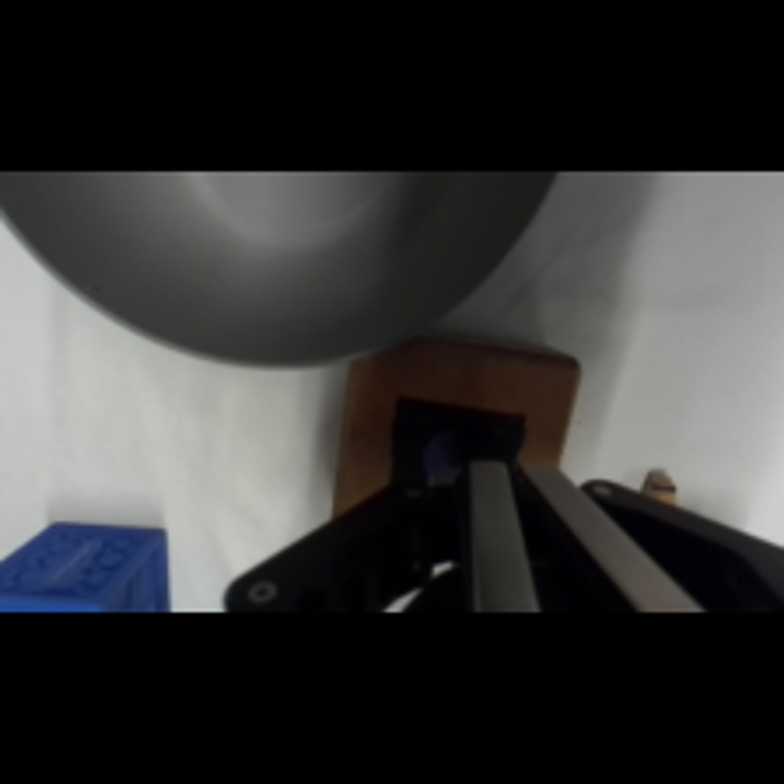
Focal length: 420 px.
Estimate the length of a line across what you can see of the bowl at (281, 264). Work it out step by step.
Actual span ≈ 13.4 cm
Edges: (50, 267), (495, 267)
Span in pixels = 495 - 50 = 445 px
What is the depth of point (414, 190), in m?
0.176
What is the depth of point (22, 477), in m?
0.207
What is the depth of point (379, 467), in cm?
17.1
